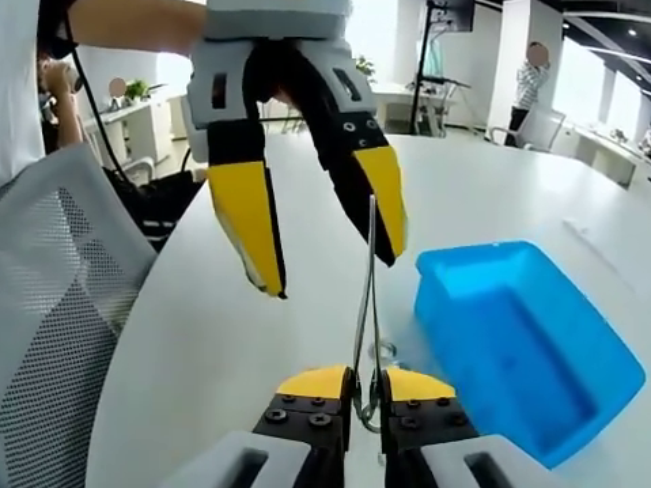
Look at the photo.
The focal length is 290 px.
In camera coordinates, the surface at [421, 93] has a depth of 197.4 cm.
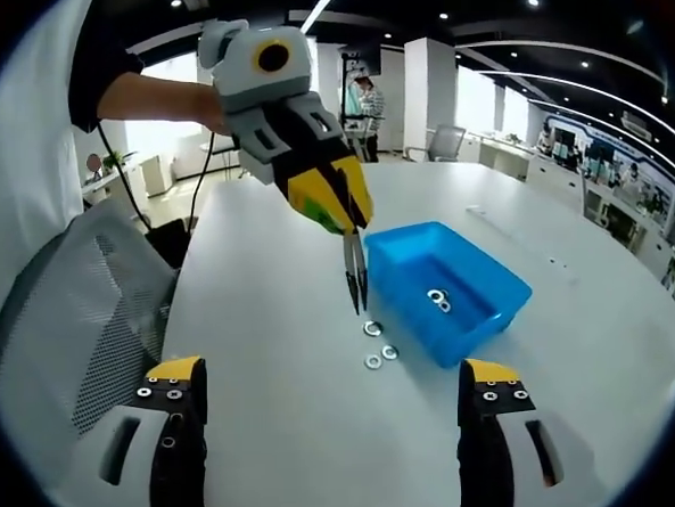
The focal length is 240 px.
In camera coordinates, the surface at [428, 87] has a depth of 322.3 cm.
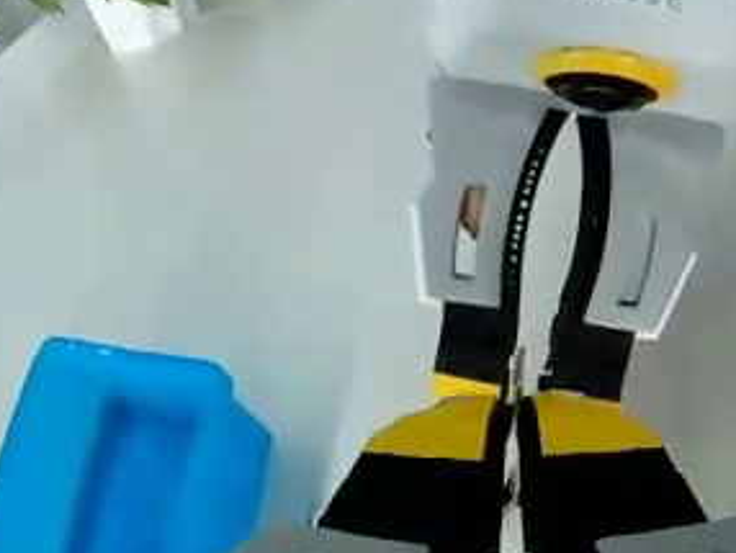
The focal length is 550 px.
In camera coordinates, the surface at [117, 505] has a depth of 23.5 cm.
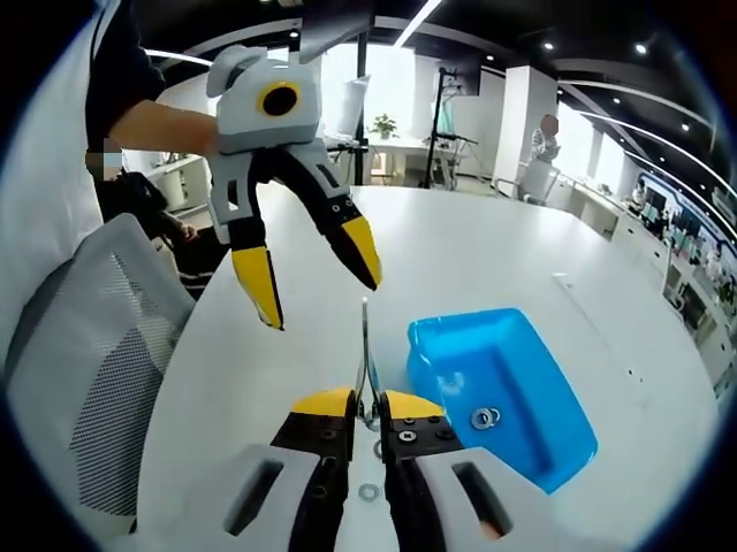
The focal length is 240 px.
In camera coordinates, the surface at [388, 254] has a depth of 37.2 cm.
